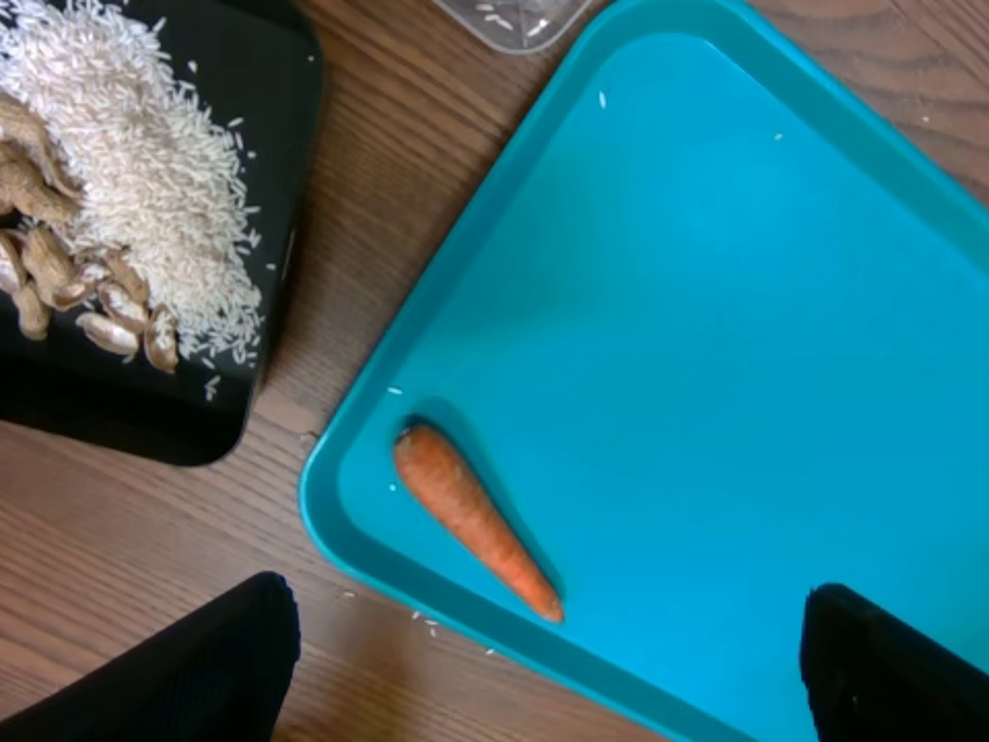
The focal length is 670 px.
How big is the gap between the gripper tips and the orange carrot at 437,477 in inches?
Answer: 8.1 inches
